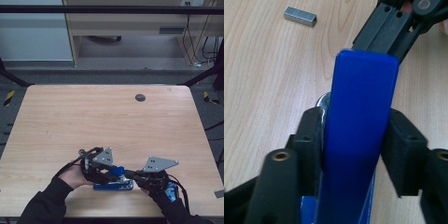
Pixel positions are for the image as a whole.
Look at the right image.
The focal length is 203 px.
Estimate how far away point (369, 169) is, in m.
0.08
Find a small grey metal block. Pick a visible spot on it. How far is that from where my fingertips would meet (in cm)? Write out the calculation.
Where the fingertips would meet: at (346, 125), depth ≈ 11.4 cm
Small grey metal block: at (300, 16), depth ≈ 22.6 cm
Forward = object depth - fingertip depth = 22.6 - 11.4 = 11.2 cm
Right of the fingertips ≈ -4.2 cm
Down from the fingertips ≈ -11.5 cm
Distance = √(forward² + right² + down²) = √(11.2² + (-4.2)² + (-11.5)²) = 16.6 cm
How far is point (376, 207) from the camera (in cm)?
15.2
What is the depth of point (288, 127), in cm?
17.8
